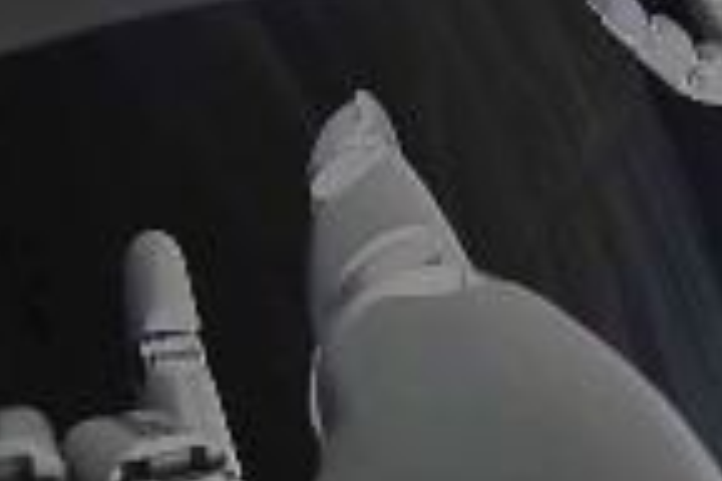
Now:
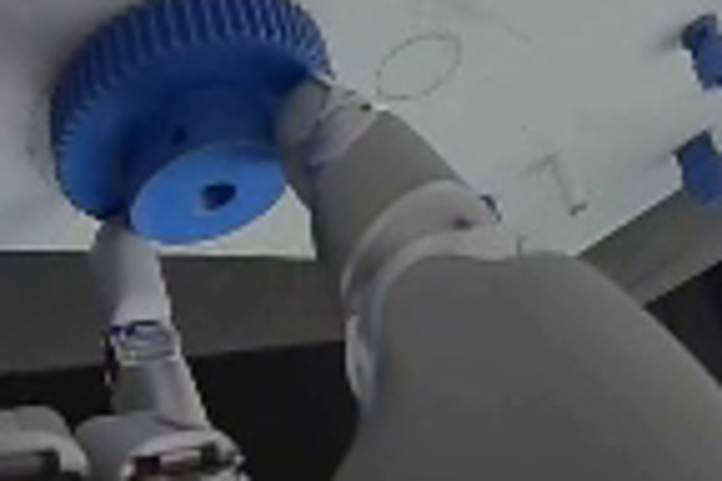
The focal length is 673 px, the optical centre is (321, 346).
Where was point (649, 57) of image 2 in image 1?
out of view
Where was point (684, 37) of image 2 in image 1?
out of view
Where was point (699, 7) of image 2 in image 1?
out of view
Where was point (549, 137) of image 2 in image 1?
out of view
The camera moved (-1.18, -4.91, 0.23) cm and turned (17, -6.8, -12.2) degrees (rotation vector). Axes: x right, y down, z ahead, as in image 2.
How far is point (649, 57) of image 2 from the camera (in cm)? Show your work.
In image 1: out of view, so can't triangulate
Estimated depth ≈ 18.9 cm
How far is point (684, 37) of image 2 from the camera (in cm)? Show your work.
In image 1: out of view, so can't triangulate
Estimated depth ≈ 18.2 cm
